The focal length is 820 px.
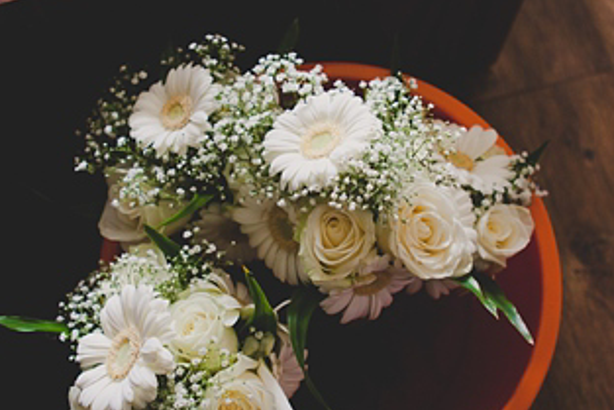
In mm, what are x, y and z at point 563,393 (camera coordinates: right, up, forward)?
(419, -306, 1323)

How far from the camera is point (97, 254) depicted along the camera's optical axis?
1375 mm

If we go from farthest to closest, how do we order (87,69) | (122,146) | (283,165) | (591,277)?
(591,277)
(87,69)
(122,146)
(283,165)

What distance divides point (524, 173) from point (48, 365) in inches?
33.6

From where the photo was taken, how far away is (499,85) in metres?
1.50

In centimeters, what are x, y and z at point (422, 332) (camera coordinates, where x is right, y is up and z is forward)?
(16, -17, 110)

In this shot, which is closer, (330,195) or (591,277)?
(330,195)

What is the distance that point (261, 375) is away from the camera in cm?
76

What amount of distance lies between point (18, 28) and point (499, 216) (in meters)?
0.57

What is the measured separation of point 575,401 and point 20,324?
91 cm

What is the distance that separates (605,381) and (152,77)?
2.84 ft

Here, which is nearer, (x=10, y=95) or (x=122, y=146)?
(x=122, y=146)

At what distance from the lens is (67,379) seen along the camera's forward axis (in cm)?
132

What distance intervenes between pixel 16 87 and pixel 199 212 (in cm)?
37

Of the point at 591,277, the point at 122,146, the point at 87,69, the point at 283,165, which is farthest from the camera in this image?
the point at 591,277

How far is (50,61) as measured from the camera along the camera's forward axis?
1.02 meters

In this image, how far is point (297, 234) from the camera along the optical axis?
0.74 metres

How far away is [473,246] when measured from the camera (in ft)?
2.43

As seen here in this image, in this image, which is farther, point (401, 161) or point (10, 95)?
point (10, 95)

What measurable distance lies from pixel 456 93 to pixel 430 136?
66 cm

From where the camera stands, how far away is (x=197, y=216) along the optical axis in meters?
0.86

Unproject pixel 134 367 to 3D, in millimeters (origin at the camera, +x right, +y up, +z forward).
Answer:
(-142, -134, 678)

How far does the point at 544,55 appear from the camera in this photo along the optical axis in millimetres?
1513
